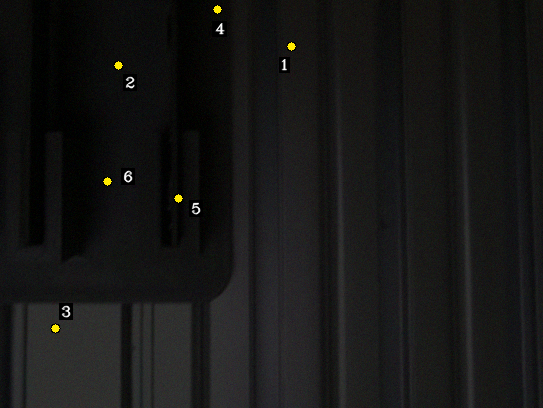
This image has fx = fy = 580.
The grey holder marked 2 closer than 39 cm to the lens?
Yes

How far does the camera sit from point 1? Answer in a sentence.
It's about 18.4 cm away.

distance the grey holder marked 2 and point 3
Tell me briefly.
Approximately 8.5 cm.

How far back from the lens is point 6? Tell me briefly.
Roughly 17.2 cm.

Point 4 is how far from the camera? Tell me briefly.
Roughly 17.6 cm from the viewpoint.

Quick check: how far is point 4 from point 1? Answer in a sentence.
That's roughly 2.6 cm.

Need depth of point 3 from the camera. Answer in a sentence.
It's roughly 17.9 cm from the lens.

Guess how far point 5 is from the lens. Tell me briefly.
Approximately 15.4 cm.

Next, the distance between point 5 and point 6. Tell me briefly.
Close to 3.1 cm.

